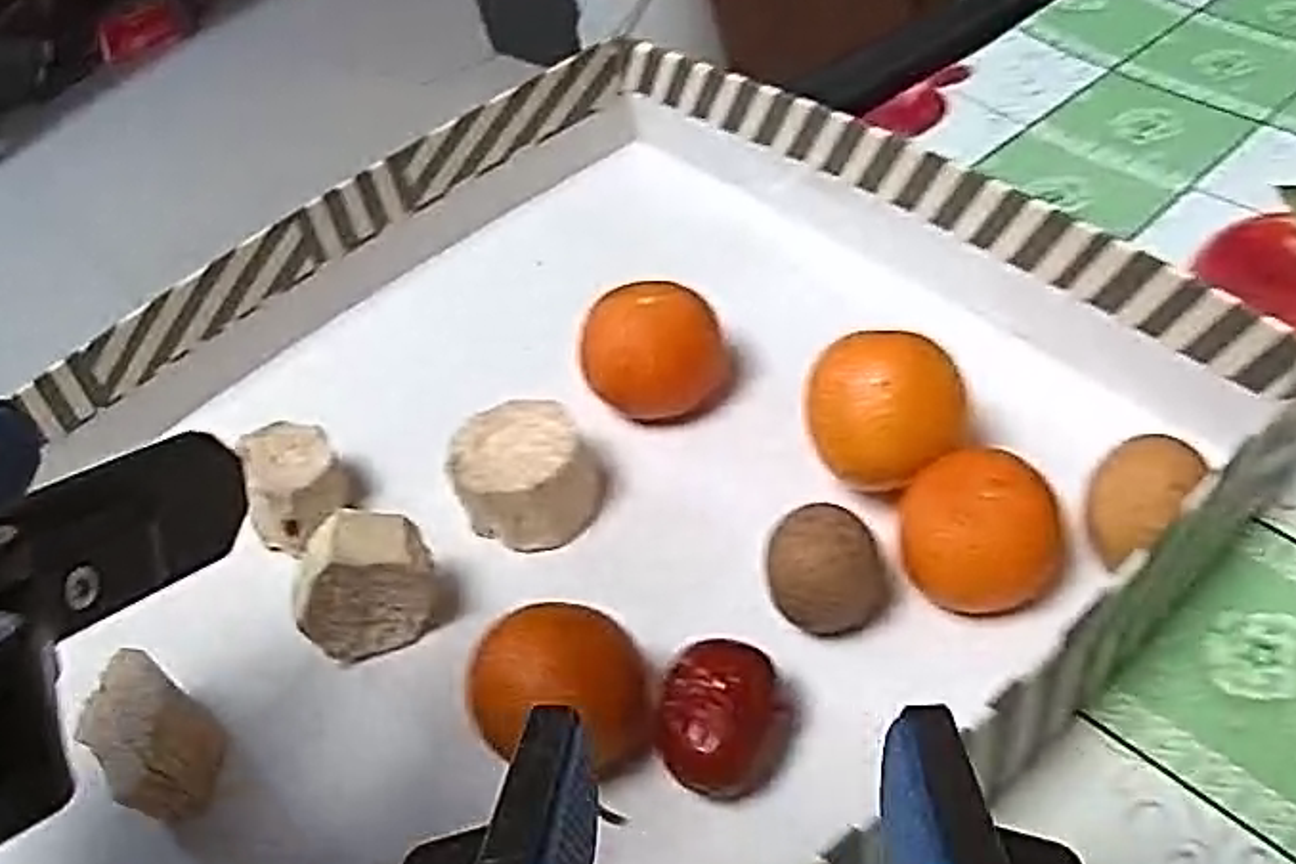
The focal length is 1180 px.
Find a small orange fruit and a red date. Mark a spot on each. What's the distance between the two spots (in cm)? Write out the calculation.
Small orange fruit: at (979, 541), depth ~ 20.7 cm
Red date: at (713, 706), depth ~ 19.7 cm
Difference in the image plane ~ 5.5 cm
Depth difference = 20.7 - 19.7 = 1.0 cm
Distance = sqrt(difference in the image plane**2 + depth difference**2) = sqrt(5.5**2 + 1.0**2) = 5.6 cm
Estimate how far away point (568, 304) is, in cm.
30.7
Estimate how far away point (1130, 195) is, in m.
0.314
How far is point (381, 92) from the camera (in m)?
2.492
